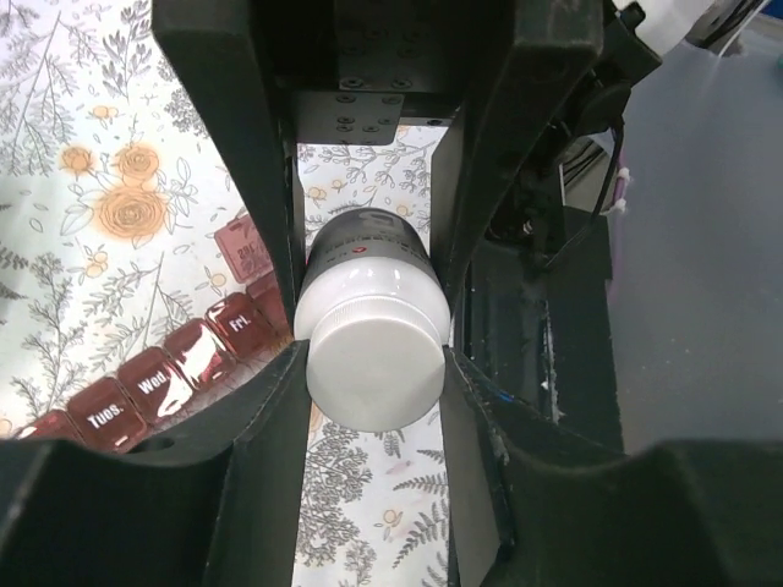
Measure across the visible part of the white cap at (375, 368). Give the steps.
True size ≈ 4.1 cm
Edges: (375, 296), (375, 431)
Size in the image = 431 - 296 = 135 px
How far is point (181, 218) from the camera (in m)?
0.332
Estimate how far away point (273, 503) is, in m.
0.093
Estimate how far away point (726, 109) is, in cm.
53.0
